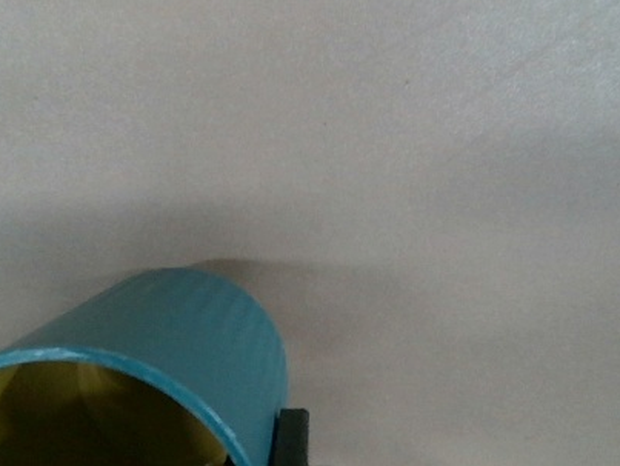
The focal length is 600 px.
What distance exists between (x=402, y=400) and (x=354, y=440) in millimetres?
25

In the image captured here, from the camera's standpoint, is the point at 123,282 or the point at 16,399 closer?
the point at 16,399

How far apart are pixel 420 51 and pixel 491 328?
0.351ft

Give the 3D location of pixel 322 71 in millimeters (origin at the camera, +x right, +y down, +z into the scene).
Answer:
(4, -58, 213)

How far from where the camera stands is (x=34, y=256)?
22.8 centimetres

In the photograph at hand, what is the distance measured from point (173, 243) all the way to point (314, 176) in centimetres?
5.9

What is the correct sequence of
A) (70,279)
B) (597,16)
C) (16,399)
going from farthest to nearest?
(70,279) > (597,16) > (16,399)

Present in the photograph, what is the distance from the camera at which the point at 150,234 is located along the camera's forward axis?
22.4cm

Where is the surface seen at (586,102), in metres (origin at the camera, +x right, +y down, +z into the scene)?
(0.100, -0.047, 0.213)

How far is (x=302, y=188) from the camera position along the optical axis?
0.219m

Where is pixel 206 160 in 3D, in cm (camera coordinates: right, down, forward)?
(-3.8, -2.7, 21.9)

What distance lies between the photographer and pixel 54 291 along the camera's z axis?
0.229 metres

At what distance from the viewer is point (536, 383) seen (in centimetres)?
23.0

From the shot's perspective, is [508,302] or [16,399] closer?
[16,399]

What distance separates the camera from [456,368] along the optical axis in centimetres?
23.0

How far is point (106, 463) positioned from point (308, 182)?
119 mm

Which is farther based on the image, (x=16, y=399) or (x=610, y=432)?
(x=610, y=432)

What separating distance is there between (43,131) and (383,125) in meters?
0.126

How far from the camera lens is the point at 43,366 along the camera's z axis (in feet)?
0.626

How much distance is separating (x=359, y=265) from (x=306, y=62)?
0.077 meters

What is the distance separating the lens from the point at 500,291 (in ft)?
0.738

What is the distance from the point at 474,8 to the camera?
8.26 inches

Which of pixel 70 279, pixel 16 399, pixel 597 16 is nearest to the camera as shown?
pixel 16 399
